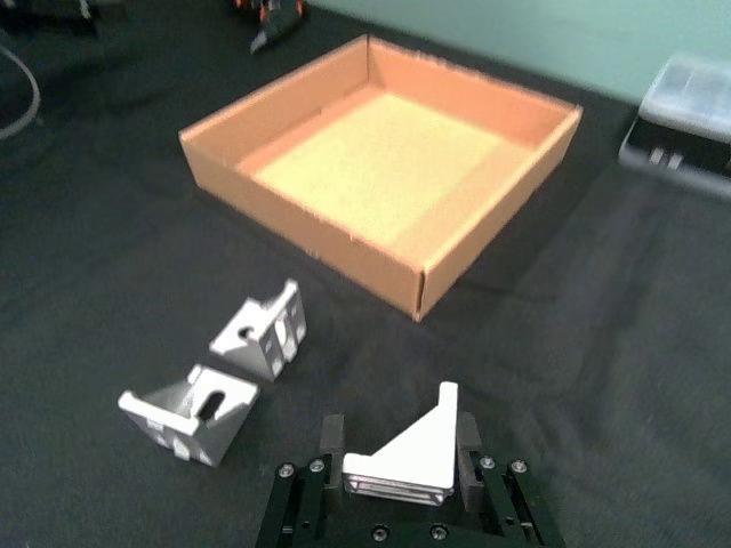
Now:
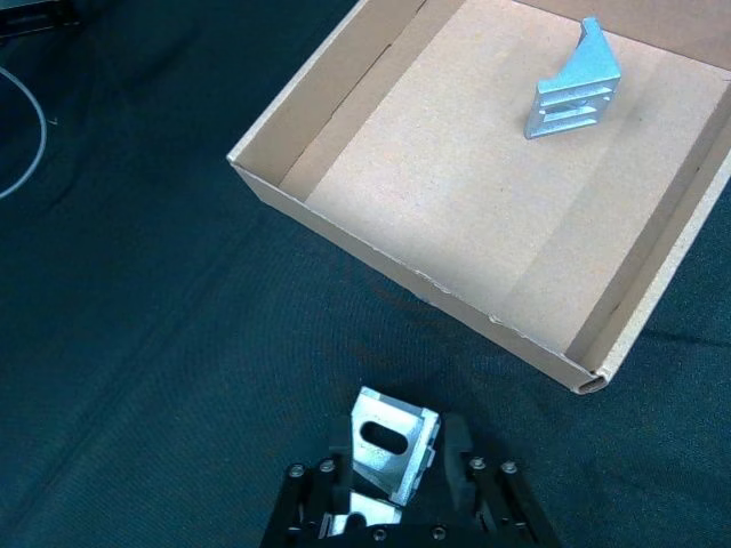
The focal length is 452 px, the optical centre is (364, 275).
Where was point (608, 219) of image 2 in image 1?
[454, 219]
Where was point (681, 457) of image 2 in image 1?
[489, 365]
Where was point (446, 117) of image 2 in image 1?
[351, 153]
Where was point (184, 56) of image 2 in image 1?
[164, 99]
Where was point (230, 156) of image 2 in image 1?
[182, 136]
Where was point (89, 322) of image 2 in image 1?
[18, 247]
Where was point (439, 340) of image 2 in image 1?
[317, 280]
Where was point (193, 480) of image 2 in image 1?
[74, 365]
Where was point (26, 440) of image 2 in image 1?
out of view
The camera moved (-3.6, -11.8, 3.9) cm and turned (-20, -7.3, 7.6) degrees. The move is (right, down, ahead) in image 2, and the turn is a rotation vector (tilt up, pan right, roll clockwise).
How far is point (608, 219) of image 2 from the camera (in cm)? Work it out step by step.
Same point in image 1: (454, 219)
Lens distortion: small
Without the rotation = (454, 219) rotated by (20, 7.3, -7.6) degrees = (510, 20)
Parallax in y = 20 - 219 = -199 px
Pixels from centre = 20 - 275 = -255 px
Depth = (focal length · move down - pixels from centre · move ahead) / parallax = (452 · (-11.8) - (-255) · 3.9) / (-199) = (-5333.6 - (-994.5)) / (-199) = -4339.1 / (-199) = 21.8 cm
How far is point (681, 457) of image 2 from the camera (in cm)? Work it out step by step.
Same point in image 1: (489, 365)
Lens distortion: small
Without the rotation = (489, 365) rotated by (20, 7.3, -7.6) degrees = (554, 184)
Parallax in y = 184 - 457 = -273 px
Pixels from centre = 184 - 275 = -91 px
Depth = (focal length · move down - pixels from centre · move ahead) / parallax = (452 · (-11.8) - (-91) · 3.9) / (-273) = (-5333.6 - (-354.9)) / (-273) = -4978.7 / (-273) = 18.2 cm
